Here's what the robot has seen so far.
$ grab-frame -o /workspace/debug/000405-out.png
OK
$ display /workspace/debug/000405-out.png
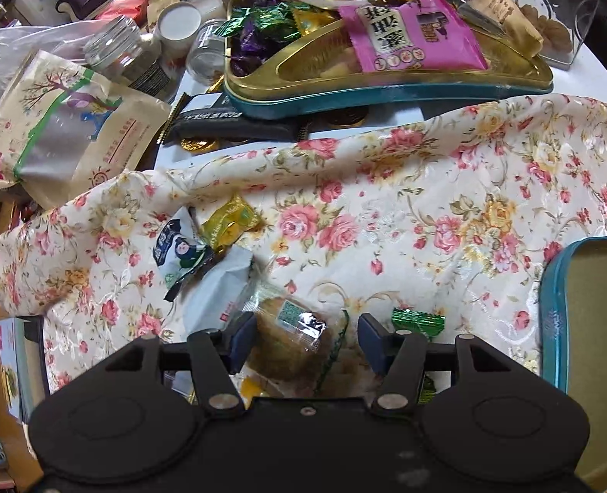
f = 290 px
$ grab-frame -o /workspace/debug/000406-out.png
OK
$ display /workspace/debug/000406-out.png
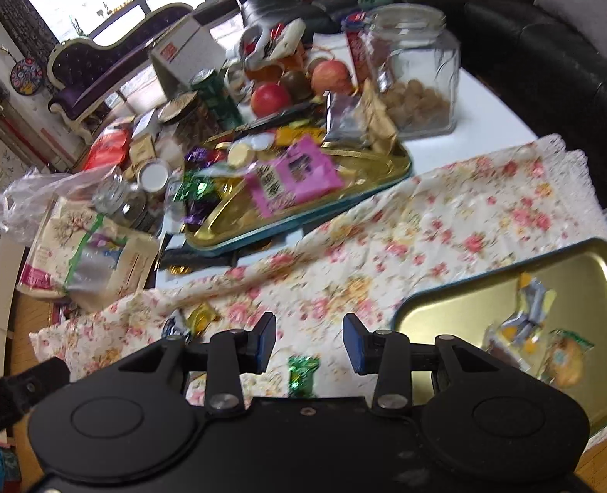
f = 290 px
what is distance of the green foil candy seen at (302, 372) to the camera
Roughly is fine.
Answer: 0.27 m
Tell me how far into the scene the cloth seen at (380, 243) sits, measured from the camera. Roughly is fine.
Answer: 0.33 m
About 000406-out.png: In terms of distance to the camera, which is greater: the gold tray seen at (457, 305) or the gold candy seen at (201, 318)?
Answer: the gold candy
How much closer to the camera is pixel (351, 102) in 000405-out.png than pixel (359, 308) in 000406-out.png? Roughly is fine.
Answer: 0.12 m
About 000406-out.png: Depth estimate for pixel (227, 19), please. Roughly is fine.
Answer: 1.52 m
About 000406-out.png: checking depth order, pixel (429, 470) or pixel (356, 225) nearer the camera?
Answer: pixel (429, 470)
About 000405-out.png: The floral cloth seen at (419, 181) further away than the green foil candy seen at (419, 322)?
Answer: yes
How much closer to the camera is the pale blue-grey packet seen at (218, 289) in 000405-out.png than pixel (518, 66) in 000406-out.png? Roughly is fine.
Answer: 0.34 m
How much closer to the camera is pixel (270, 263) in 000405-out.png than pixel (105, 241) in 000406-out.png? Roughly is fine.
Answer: 0.17 m
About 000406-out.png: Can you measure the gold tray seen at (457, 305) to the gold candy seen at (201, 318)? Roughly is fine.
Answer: 0.30 m
